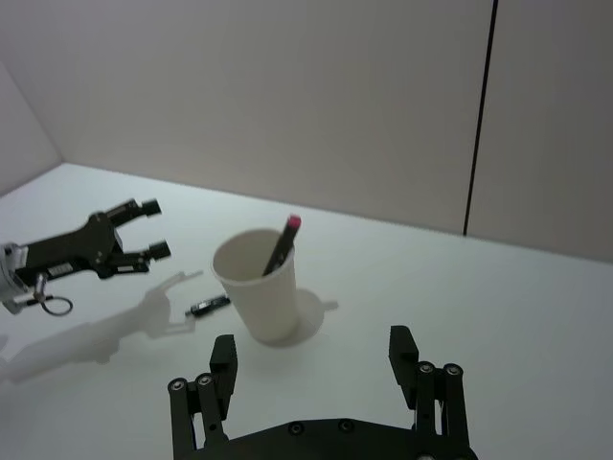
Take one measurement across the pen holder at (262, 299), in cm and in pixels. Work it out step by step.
Real size ≈ 12.7 cm
Opposite edges: (237, 235), (294, 328)
Size in pixels = sqrt((294 - 237)^2 + (328 - 235)^2) = 109 px
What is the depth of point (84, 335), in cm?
49.3
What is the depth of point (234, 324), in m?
0.475
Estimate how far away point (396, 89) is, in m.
0.446
